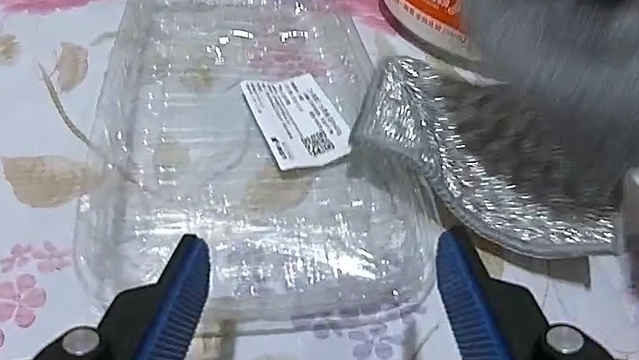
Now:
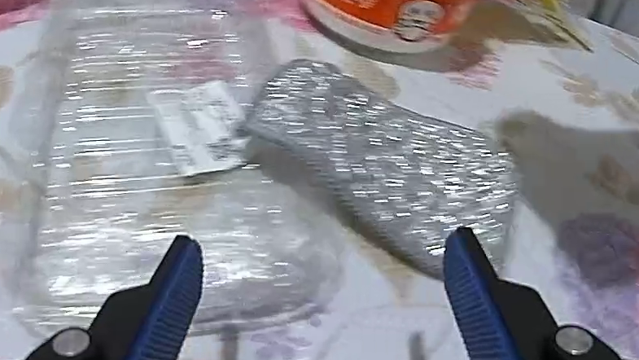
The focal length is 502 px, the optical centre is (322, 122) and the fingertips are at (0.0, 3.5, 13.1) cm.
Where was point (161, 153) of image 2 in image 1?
[256, 144]
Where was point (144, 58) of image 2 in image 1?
[228, 46]
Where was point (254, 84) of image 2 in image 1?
[341, 80]
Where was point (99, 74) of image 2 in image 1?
[183, 59]
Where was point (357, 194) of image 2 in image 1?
[460, 197]
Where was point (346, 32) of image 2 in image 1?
[427, 36]
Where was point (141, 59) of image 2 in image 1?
[225, 47]
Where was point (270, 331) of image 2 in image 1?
[367, 329]
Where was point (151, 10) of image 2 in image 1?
out of view
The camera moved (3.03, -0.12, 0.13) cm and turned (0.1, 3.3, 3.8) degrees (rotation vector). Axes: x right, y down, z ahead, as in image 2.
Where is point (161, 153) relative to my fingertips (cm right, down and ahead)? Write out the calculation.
Same point in image 1: (256, 144)
Lens distortion: too large to triangulate
Depth ≈ 22.5 cm
Right of the camera ≈ -7.5 cm
Down from the camera ≈ 1.4 cm
From the fingertips = (right, down, depth) - fingertips = (-7.5, 1.4, 22.5) - (0.0, 3.5, 13.1) = (-7.5, -2.1, 9.4) cm
If I closed now, would that point be between the fingertips? no
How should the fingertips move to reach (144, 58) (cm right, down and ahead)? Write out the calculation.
Same point in image 1: (228, 46)
Lens distortion: too large to triangulate
Depth ≈ 27.9 cm
Right of the camera ≈ -10.4 cm
Down from the camera ≈ -3.8 cm
From the fingertips = (right, down, depth) - fingertips = (-10.4, -3.8, 27.9) - (0.0, 3.5, 13.1) = (-10.4, -7.3, 14.8) cm
If I closed now, would that point be between the fingertips? no
